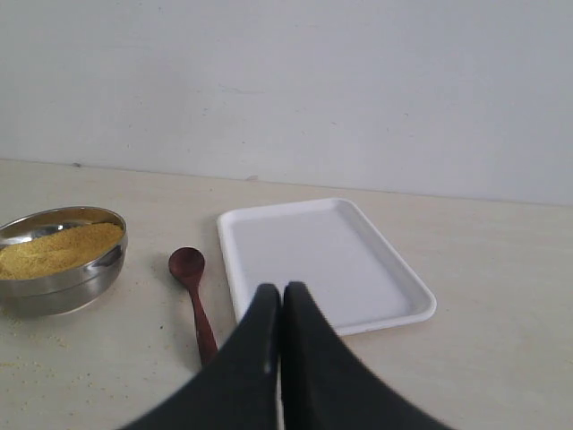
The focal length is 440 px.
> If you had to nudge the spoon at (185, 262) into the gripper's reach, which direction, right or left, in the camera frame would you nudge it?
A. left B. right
B
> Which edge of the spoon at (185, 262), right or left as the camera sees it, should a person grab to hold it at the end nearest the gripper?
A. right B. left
A
